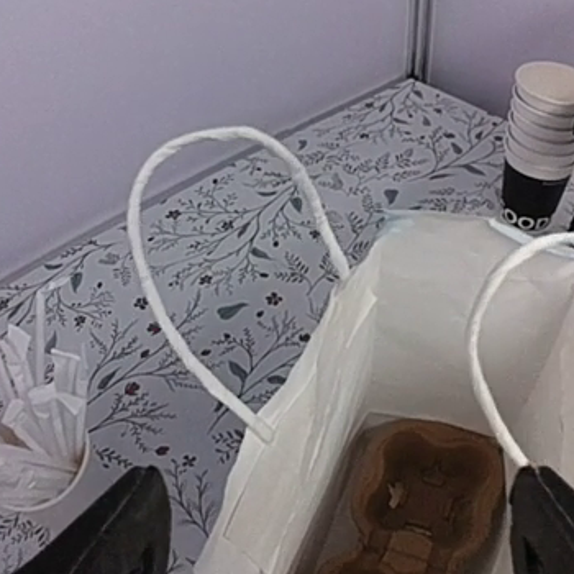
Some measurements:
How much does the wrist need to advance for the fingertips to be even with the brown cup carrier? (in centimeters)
About 20.4 cm
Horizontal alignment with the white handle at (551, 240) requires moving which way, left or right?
Right
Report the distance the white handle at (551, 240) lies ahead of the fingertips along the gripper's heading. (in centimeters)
About 16.6 cm
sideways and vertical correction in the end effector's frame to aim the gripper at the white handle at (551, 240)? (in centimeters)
10.3 cm to the right, then 3.5 cm down
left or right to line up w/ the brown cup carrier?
Right
